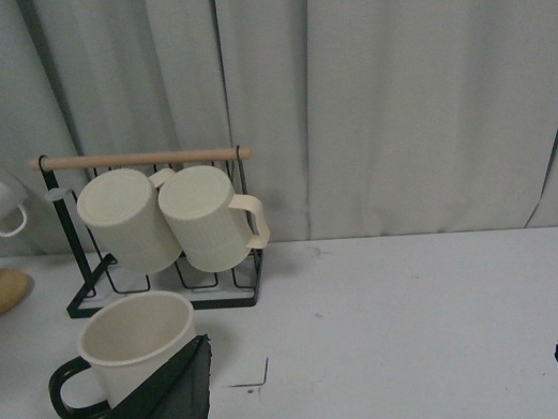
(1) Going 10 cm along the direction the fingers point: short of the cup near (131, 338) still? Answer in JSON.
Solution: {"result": true}
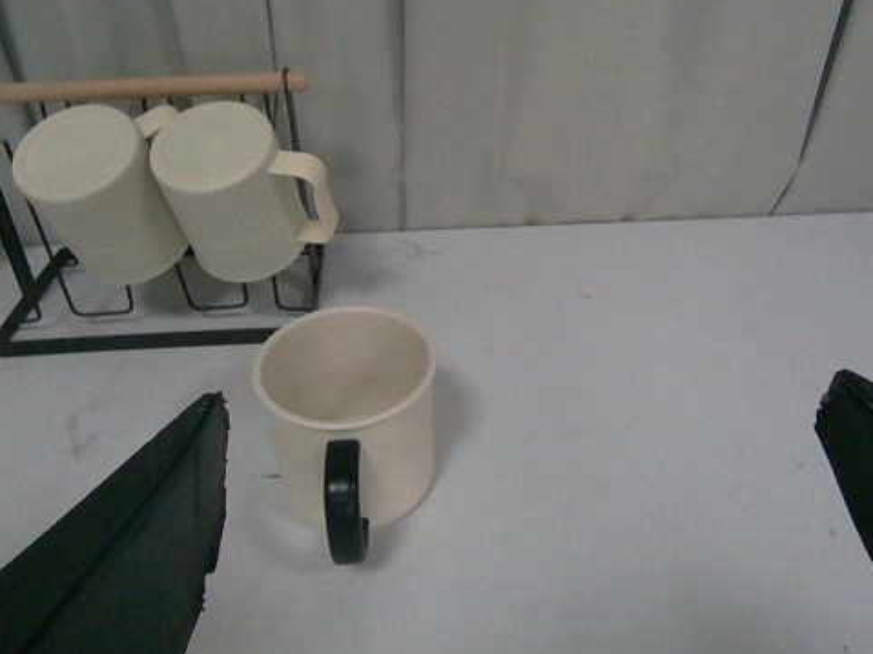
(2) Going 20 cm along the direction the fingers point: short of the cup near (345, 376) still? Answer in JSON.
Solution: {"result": true}
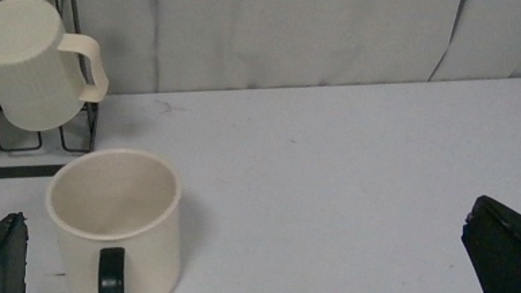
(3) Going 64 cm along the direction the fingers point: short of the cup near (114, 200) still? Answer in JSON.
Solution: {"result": false}
